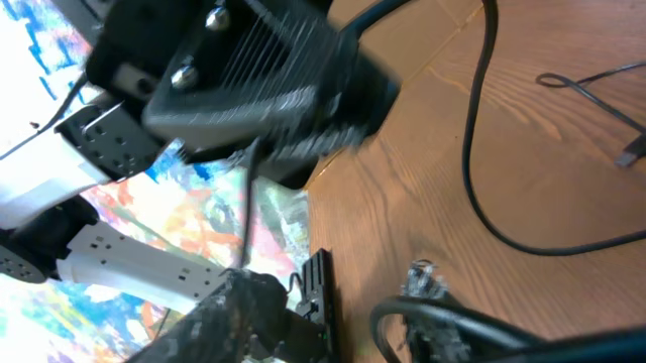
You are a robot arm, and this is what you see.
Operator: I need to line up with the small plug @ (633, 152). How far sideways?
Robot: Right: 28.9 cm
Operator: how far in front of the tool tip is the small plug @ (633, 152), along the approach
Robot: About 21.5 cm
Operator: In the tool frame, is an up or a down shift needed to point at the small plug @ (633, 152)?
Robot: Down
